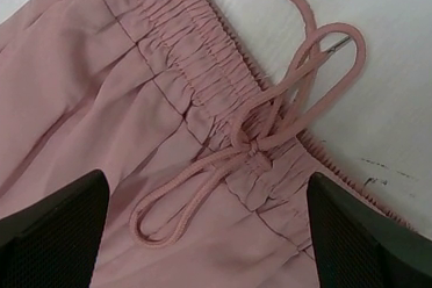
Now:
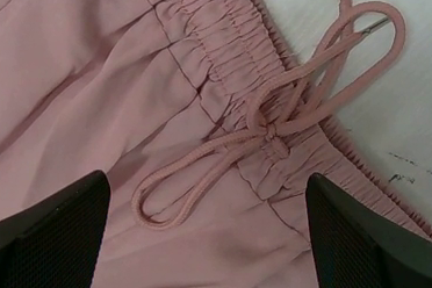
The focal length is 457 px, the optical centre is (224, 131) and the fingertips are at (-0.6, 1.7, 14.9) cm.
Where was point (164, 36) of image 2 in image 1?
[148, 69]
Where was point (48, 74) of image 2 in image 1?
[43, 115]
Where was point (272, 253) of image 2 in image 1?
[264, 260]
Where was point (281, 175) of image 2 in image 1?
[266, 187]
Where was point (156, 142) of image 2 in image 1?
[149, 167]
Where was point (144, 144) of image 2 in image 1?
[139, 170]
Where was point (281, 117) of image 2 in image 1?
[262, 133]
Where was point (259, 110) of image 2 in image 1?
[241, 129]
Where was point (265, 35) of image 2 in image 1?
[240, 60]
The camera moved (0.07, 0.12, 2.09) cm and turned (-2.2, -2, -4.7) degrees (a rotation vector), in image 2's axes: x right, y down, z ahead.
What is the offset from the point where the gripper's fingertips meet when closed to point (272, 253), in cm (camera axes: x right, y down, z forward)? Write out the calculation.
Same point in image 1: (264, 260)
Lens distortion: small
Without the rotation = (264, 260) rotated by (2.2, 2, 4.7) degrees = (270, 245)
Shift in y = 245 - 253 = -8 px, too small to triangulate
Estimated depth: about 25.0 cm
Right of the camera = (x - centre x) * depth / focal length = (272 - 224) * 25.0 / 457 = 2.6 cm
Down from the camera = (y - centre y) * depth / focal length = (253 - 131) * 25.0 / 457 = 6.7 cm
From the fingertips = (right, down, depth) - fingertips = (2.6, 6.7, 25.0) - (-0.6, 1.7, 14.9) = (3.2, 5.0, 10.1) cm
Would the fingertips close on that exact spot? no
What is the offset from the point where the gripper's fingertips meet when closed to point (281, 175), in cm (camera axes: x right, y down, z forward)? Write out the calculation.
Same point in image 1: (266, 187)
Lens distortion: small
Without the rotation = (266, 187) rotated by (2.2, 2, 4.7) degrees = (278, 173)
Shift in x = 278 - 281 = -3 px, too small to triangulate
Estimated depth: about 23.9 cm
Right of the camera = (x - centre x) * depth / focal length = (281 - 224) * 23.9 / 457 = 3.0 cm
Down from the camera = (y - centre y) * depth / focal length = (175 - 131) * 23.9 / 457 = 2.3 cm
From the fingertips = (right, down, depth) - fingertips = (3.0, 2.3, 23.9) - (-0.6, 1.7, 14.9) = (3.6, 0.6, 9.0) cm
Would the fingertips close on that exact spot? no
